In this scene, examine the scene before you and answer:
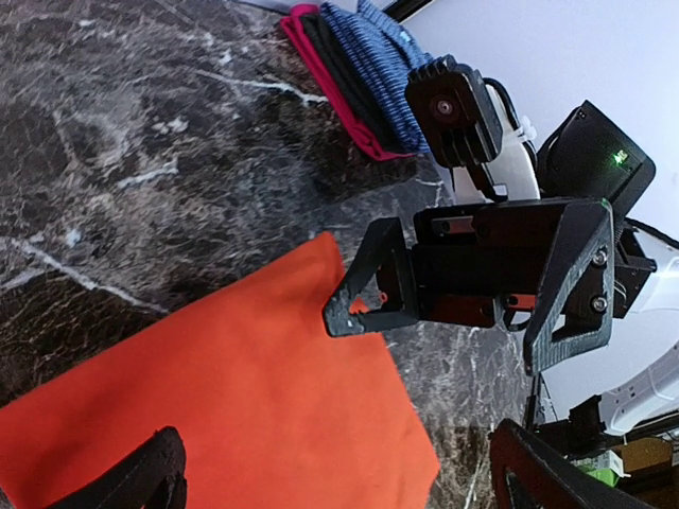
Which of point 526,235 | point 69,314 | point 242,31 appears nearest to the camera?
point 69,314

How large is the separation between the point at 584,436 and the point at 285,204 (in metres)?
0.53

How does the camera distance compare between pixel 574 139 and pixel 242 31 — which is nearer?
pixel 574 139

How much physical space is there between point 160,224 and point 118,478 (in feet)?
0.48

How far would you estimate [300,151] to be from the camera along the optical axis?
307 mm

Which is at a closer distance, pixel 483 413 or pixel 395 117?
pixel 395 117

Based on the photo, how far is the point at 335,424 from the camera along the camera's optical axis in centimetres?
20.4

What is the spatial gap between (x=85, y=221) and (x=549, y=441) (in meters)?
0.64

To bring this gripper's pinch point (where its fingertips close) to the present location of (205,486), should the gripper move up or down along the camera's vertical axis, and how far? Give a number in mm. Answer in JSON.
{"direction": "down", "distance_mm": 51}

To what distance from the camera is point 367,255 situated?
198 millimetres

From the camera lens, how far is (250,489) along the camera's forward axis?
0.493ft

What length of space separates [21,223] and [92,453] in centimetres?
10.6

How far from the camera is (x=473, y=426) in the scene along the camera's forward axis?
35.9 cm

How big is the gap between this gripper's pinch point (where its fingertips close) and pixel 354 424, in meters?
0.13

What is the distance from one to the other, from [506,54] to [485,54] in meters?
0.04

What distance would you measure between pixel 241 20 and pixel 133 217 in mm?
273

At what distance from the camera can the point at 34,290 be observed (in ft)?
0.40

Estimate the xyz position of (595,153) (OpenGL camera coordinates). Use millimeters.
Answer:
(162, 62, -175)

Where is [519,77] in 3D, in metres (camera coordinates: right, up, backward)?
(0.332, 0.312, -0.528)

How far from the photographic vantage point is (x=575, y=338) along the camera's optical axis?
0.402 feet

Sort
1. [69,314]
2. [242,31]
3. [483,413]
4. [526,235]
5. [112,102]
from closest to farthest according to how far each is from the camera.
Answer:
[69,314]
[526,235]
[112,102]
[242,31]
[483,413]

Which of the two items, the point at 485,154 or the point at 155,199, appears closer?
the point at 485,154

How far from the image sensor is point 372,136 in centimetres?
37.7

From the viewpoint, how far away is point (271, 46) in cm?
34.3

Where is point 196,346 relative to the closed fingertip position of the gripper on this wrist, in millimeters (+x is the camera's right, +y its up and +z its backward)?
(-66, 11, -69)

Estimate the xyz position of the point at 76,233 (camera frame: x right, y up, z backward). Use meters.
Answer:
(-0.121, 0.011, -0.145)

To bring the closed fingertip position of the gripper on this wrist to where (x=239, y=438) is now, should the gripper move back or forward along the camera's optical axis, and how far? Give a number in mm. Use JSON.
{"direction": "forward", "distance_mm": 66}
